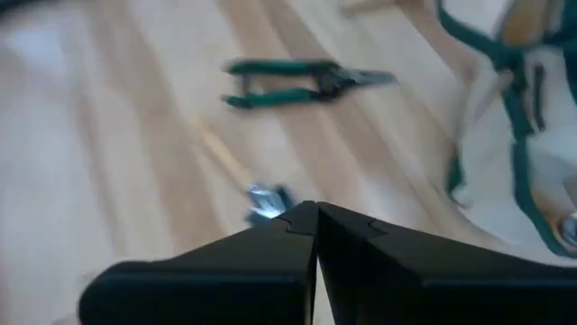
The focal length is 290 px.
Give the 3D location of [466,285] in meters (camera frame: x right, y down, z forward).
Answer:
(0.024, 0.016, 0.039)

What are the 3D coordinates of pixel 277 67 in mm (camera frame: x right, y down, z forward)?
(-12, -98, 298)

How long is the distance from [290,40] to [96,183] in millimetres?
253

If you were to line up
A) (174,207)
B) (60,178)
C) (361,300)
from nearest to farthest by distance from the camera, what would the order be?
(361,300)
(174,207)
(60,178)

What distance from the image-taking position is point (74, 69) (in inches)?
13.67

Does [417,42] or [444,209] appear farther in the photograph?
[417,42]

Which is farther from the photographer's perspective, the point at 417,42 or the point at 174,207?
the point at 417,42

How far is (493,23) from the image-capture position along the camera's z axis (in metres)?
0.297

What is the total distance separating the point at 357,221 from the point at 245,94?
24.9 centimetres

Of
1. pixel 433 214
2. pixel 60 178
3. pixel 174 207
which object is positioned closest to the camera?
pixel 433 214

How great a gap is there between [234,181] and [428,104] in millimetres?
197

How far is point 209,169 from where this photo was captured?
0.283 metres

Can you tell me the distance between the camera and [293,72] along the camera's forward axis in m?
0.299

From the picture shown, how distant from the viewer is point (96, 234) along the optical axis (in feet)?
0.904

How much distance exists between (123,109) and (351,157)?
248mm

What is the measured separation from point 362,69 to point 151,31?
256 millimetres

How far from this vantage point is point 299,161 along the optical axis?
275 millimetres

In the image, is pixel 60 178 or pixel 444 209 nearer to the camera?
pixel 444 209

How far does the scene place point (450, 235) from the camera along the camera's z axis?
238 mm

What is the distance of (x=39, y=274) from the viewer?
26.9cm

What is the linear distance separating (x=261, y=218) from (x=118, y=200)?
0.145 meters

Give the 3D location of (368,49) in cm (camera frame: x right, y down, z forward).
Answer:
(8.3, -12.0, 30.6)

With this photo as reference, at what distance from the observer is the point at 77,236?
0.277m
